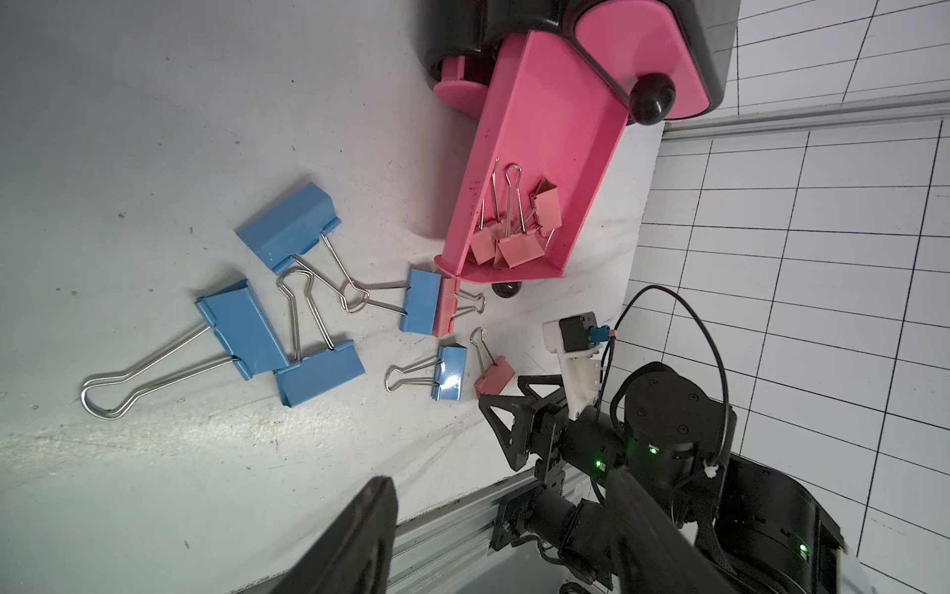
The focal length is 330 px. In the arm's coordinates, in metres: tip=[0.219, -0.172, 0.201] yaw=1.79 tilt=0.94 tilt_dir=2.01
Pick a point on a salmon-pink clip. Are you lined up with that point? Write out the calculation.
Salmon-pink clip: at (496, 376)
Where the gripper would land if lowered straight down: (256, 338)
Error right in the picture ≈ 0.232 m
Error up in the picture ≈ -0.125 m
Picture right, in the arm's axes = (cos(yaw), sin(yaw)) = (cos(1.79), sin(1.79)) = (-0.217, 0.976)
Picture up, in the arm's axes = (-sin(yaw), cos(yaw)) = (-0.976, -0.217)
Move = error right · picture right + error up · picture up = 0.232 · (-0.217, 0.976) + (-0.125) · (-0.976, -0.217) = (0.072, 0.254) m
Goal = tip + move = (0.219, -0.172) + (0.072, 0.254) = (0.291, 0.082) m
Distance to move = √(0.072² + 0.254²) = 0.264 m
Lined up (within 0.02 m)? 0.264 ≥ 0.02, so no
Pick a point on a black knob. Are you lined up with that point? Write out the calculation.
Black knob: at (654, 91)
Where the gripper would land if lowered straight down: (256, 338)
Error right in the picture ≈ 0.209 m
Error up in the picture ≈ 0.136 m
Picture right, in the arm's axes = (cos(yaw), sin(yaw)) = (cos(1.79), sin(1.79)) = (-0.217, 0.976)
Picture up, in the arm's axes = (-sin(yaw), cos(yaw)) = (-0.976, -0.217)
Move = error right · picture right + error up · picture up = 0.209 · (-0.217, 0.976) + 0.136 · (-0.976, -0.217) = (-0.178, 0.174) m
Goal = tip + move = (0.219, -0.172) + (-0.178, 0.174) = (0.041, 0.002) m
Distance to move = √((-0.178)² + 0.174²) = 0.249 m
Lined up (within 0.02 m)? 0.249 ≥ 0.02, so no
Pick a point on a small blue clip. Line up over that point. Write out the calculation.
Small blue clip: at (282, 233)
Where the gripper would land if lowered straight down: (256, 338)
Error right in the picture ≈ 0.022 m
Error up in the picture ≈ 0.054 m
Picture right, in the arm's axes = (cos(yaw), sin(yaw)) = (cos(1.79), sin(1.79)) = (-0.217, 0.976)
Picture up, in the arm's axes = (-sin(yaw), cos(yaw)) = (-0.976, -0.217)
Move = error right · picture right + error up · picture up = 0.022 · (-0.217, 0.976) + 0.054 · (-0.976, -0.217) = (-0.057, 0.010) m
Goal = tip + move = (0.219, -0.172) + (-0.057, 0.010) = (0.162, -0.162) m
Distance to move = √((-0.057)² + 0.010²) = 0.058 m
Lined up already (within 0.02 m)? 0.058 ≥ 0.02, so no
